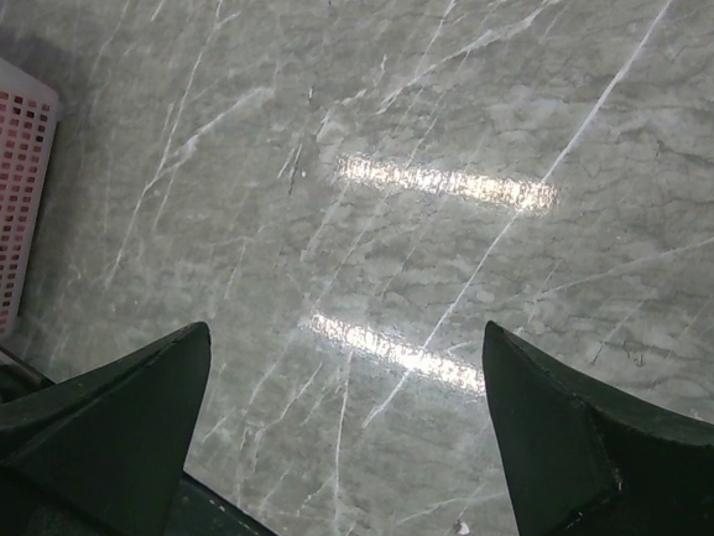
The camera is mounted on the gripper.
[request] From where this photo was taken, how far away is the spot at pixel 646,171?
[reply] 23.3 cm.
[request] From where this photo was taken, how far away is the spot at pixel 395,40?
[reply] 30.6 cm.
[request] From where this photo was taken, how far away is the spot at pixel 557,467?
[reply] 9.0 cm.
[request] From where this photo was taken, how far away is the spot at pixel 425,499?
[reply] 28.8 cm.
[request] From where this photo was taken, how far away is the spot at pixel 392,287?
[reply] 30.2 cm.
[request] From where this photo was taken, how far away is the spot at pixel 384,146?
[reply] 30.8 cm.
